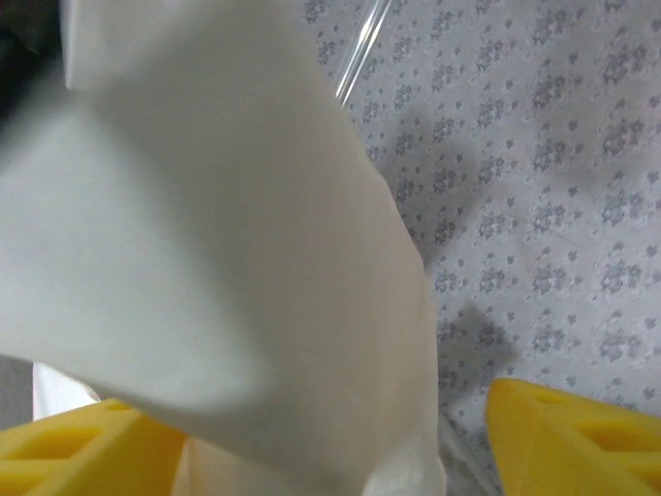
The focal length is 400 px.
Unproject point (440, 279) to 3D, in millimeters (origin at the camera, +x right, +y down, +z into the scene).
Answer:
(191, 55, 711)

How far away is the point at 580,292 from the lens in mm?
539

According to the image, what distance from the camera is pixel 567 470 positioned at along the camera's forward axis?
0.206 ft

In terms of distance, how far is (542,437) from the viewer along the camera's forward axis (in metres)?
0.069

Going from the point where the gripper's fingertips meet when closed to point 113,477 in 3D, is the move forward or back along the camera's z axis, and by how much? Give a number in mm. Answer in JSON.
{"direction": "back", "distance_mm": 28}

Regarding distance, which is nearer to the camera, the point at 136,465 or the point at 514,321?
the point at 136,465

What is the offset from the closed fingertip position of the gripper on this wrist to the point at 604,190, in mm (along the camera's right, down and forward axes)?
(348, -109, 417)

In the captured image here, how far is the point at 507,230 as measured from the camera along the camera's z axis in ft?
2.009

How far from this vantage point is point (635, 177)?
0.485 m

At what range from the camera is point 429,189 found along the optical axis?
71.8cm

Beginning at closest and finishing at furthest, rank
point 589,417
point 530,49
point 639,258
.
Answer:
point 589,417 → point 639,258 → point 530,49

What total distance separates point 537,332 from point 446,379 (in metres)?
0.194

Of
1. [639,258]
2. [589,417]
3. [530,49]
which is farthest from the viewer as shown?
[530,49]

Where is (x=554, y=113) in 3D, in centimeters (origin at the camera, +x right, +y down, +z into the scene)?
(30.7, -18.7, 55.2)

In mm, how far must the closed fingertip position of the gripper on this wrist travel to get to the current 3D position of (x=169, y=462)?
38

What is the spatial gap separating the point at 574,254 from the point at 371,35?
547 mm

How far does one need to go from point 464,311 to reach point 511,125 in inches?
11.96

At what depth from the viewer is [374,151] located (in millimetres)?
815

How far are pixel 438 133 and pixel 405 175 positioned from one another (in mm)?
98

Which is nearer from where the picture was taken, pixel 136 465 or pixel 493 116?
pixel 136 465

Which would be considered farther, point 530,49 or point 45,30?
point 530,49

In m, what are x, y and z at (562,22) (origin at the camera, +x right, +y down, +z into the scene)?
(0.311, -0.305, 0.538)

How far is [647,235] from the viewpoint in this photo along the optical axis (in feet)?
1.573

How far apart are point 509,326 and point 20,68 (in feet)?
2.147

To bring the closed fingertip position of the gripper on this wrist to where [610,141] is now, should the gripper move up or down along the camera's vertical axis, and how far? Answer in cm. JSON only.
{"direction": "up", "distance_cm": 17.1}

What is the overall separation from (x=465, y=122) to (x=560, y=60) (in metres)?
0.155

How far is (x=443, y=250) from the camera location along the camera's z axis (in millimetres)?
702
